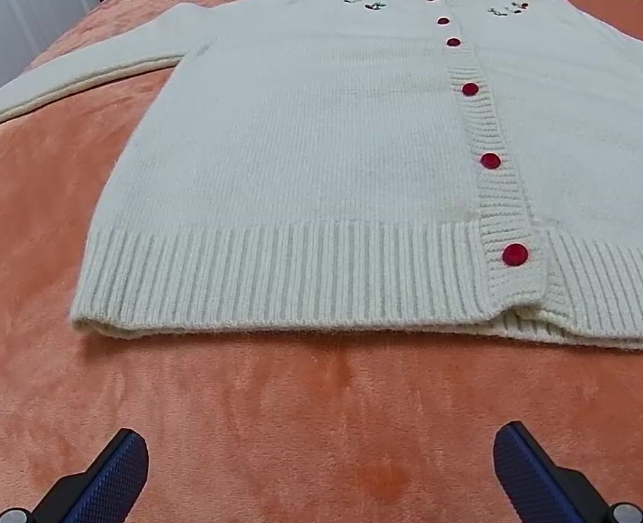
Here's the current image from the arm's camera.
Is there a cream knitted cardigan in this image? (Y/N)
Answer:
Y
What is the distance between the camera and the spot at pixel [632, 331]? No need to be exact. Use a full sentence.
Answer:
The camera is separated from the spot at pixel [632, 331] by 159 mm.
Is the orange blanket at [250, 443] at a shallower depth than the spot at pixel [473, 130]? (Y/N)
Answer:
Y
